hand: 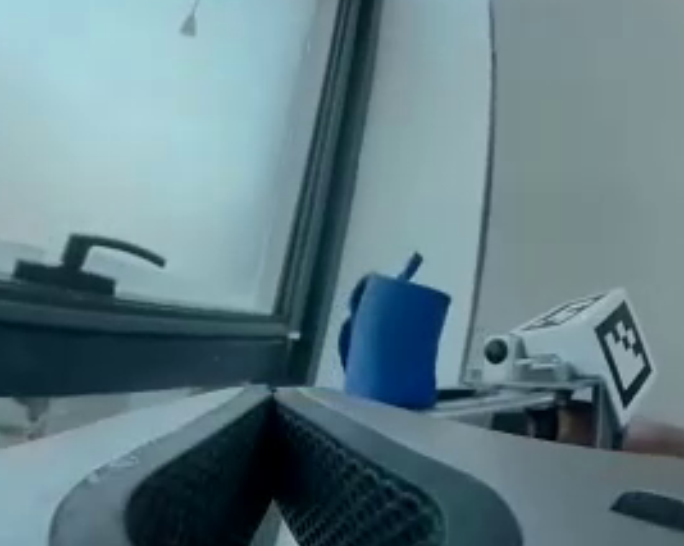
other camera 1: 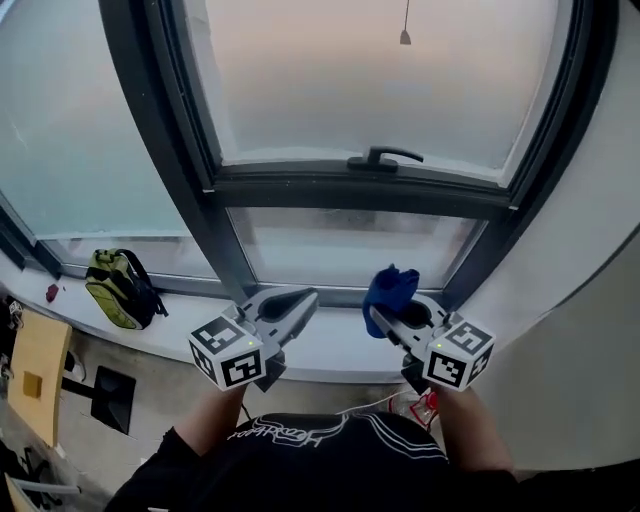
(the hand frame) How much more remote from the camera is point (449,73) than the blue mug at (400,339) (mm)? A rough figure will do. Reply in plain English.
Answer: The additional distance from the camera to point (449,73), beyond the blue mug at (400,339), is 554 mm.
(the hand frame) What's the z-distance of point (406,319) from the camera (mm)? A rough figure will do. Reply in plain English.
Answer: From the lens, point (406,319) is about 182 mm away.
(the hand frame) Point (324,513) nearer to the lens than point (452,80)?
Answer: yep
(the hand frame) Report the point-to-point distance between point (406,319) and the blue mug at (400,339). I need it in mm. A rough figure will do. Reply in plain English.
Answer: The distance separating point (406,319) and the blue mug at (400,339) is roughly 10 mm.
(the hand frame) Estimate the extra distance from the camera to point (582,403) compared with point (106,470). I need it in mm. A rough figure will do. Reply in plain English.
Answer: From the viewpoint, point (582,403) is farther than point (106,470) by approximately 136 mm.
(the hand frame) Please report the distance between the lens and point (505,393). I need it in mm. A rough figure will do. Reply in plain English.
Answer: From the lens, point (505,393) is about 216 mm away.
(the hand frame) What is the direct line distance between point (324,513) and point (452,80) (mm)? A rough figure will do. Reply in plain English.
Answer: The segment joining point (324,513) and point (452,80) has a length of 814 mm.
